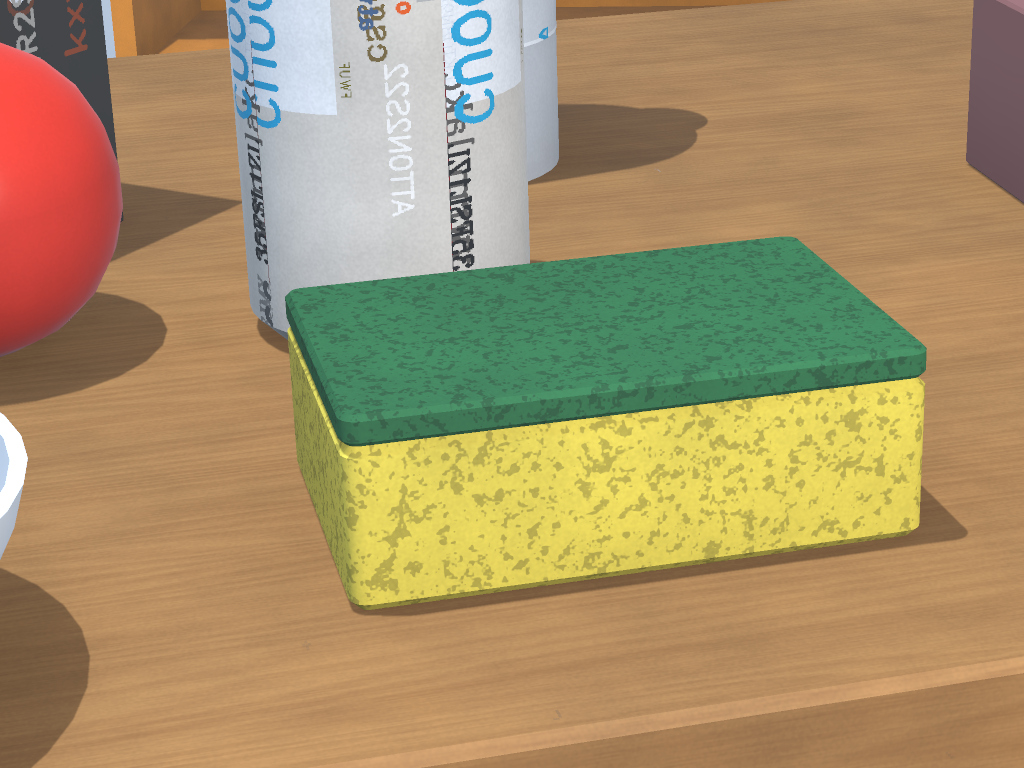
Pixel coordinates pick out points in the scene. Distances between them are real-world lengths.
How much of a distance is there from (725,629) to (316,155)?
163 mm

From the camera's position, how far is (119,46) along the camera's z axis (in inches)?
63.48

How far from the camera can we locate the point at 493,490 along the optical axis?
38.6 centimetres

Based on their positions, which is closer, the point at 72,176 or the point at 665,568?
the point at 665,568

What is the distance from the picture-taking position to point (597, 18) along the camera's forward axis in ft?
2.75

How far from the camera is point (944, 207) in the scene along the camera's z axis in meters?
0.60

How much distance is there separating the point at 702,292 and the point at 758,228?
16.6cm

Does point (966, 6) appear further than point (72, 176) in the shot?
Yes

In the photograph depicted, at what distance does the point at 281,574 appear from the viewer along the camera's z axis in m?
0.41

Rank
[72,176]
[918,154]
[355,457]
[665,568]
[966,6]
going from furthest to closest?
[966,6] > [918,154] > [72,176] > [665,568] > [355,457]

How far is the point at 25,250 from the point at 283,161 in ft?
0.20

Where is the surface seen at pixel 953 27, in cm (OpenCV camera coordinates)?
(16.4, -13.2, 80.6)

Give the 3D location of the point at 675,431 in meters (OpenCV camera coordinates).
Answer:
(0.029, 0.009, 0.391)

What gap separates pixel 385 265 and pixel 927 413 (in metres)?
0.12

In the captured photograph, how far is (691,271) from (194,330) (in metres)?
0.14

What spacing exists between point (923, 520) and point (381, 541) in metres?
0.11

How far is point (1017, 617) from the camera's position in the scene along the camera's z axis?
1.250 ft

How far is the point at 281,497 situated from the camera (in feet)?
1.44

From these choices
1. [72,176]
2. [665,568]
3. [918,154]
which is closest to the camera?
[665,568]

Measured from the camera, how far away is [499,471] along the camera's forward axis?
38.5 centimetres

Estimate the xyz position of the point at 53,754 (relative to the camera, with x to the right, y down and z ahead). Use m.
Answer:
(-0.074, 0.059, 0.349)

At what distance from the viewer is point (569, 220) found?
0.60 meters
